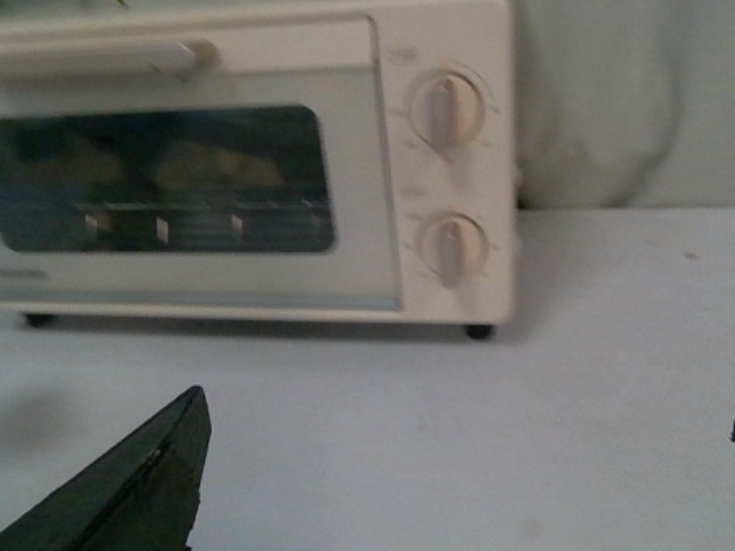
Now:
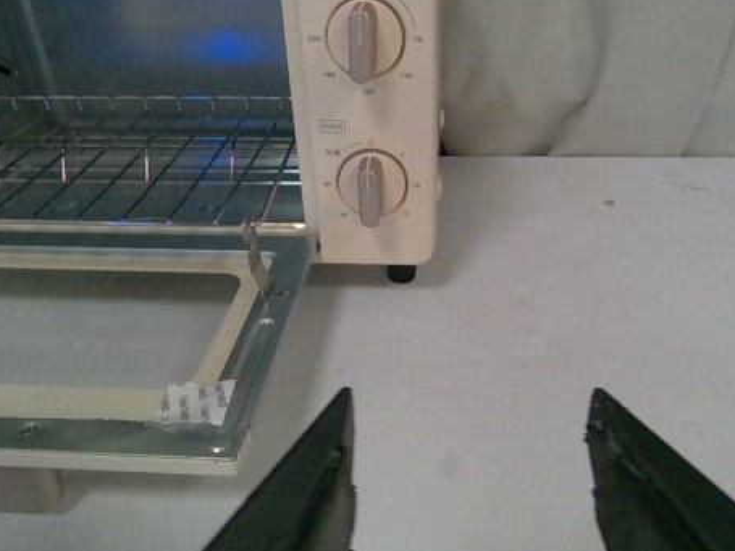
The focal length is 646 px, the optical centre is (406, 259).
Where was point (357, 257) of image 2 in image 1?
[437, 316]
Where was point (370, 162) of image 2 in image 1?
[451, 226]
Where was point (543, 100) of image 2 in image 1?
[619, 154]
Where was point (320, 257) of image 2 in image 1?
[401, 316]
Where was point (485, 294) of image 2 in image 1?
[564, 353]
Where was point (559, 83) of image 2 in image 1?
[636, 137]
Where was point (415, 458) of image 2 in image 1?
[497, 521]
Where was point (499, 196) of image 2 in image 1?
[577, 250]
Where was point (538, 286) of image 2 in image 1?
[619, 345]
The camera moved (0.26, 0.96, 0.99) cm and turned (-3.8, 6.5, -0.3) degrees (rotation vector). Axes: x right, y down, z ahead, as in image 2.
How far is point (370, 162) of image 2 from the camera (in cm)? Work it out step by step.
Same point in image 1: (451, 226)
Lens distortion: small
With the camera's turn undone = (451, 226) rotated by (3.8, -6.5, 0.3) degrees = (378, 183)
Shift in y = 183 - 162 = 21 px
Pixels from centre = 183 - 259 = -76 px
Depth = (focal length * move down - pixels from centre * move ahead) / shift = (646 * 0.96 - (-76) * 0.99) / 21 = (620.16 - (-75.24)) / 21 = 695.4 / 21 = 33.1 cm
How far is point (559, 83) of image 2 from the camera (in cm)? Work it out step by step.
Same point in image 1: (636, 137)
Lens distortion: small
With the camera's turn undone = (636, 137) rotated by (3.8, -6.5, 0.3) degrees = (560, 98)
Shift in y = 98 - 83 = 15 px
Pixels from centre = 98 - 259 = -161 px
Depth = (focal length * move down - pixels from centre * move ahead) / shift = (646 * 0.96 - (-161) * 0.99) / 15 = (620.16 - (-159.39)) / 15 = 779.55 / 15 = 52.0 cm
